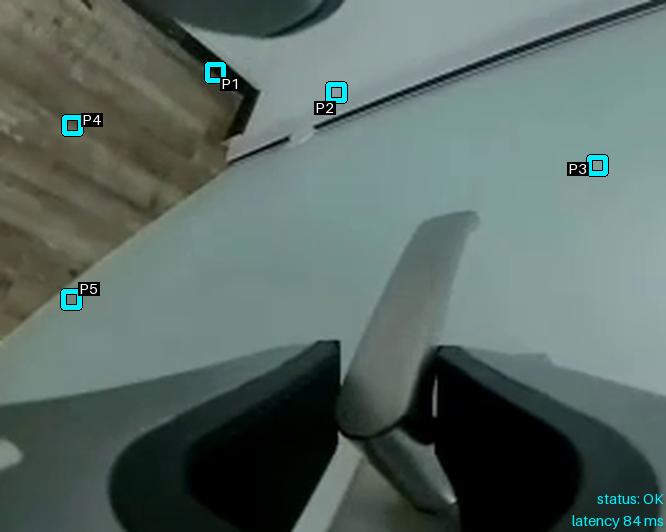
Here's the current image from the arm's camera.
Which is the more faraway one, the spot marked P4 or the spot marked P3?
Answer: spot marked P4
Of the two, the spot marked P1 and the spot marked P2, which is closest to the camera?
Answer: spot marked P2
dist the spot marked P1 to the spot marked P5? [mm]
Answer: 777
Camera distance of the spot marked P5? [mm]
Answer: 817
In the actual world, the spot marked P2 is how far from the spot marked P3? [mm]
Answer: 636
